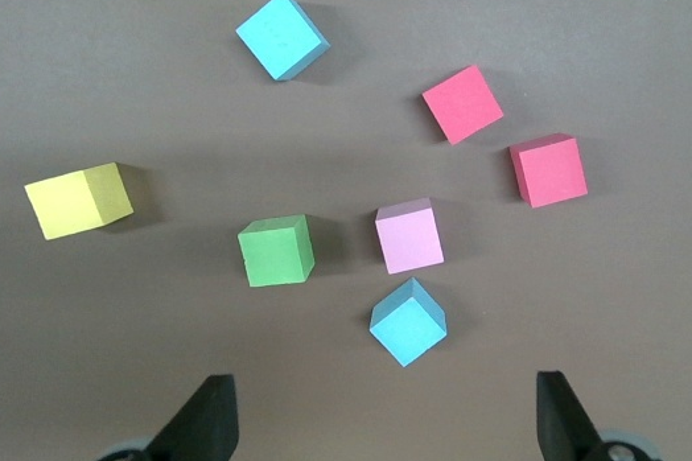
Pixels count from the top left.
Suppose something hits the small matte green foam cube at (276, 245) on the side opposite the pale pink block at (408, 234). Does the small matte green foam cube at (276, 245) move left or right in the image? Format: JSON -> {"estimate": "right"}
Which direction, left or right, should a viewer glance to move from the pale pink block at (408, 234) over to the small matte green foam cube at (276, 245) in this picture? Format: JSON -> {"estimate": "left"}
